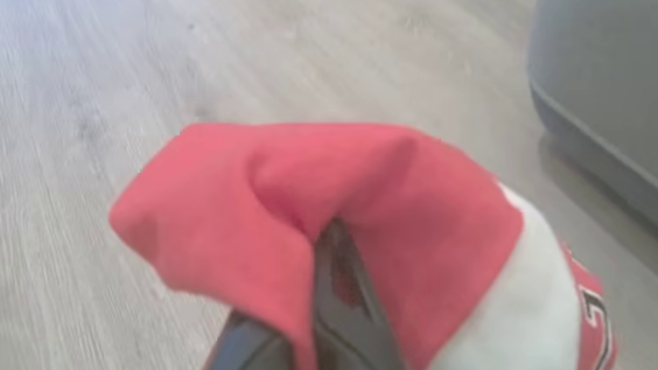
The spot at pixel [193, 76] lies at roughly 37.3 inches from the camera.
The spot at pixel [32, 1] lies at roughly 45.4 inches from the camera.
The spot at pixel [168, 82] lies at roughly 37.0 inches from the camera.
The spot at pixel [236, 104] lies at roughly 35.1 inches from the camera.
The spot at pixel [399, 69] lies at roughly 36.0 inches from the camera.
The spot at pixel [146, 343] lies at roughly 24.8 inches from the camera.
